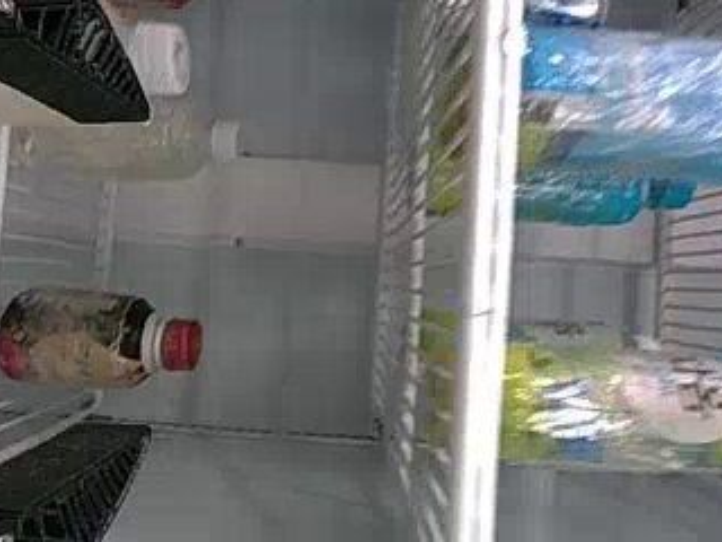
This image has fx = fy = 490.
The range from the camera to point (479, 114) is 16.2 cm.
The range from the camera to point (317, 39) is 50.7 cm.
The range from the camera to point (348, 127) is 50.5 cm.
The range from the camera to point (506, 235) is 16.2 cm.
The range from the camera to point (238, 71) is 50.5 cm.
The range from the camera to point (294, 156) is 50.2 cm.
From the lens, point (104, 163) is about 32.7 cm away.
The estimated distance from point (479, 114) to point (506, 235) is 4.1 cm.
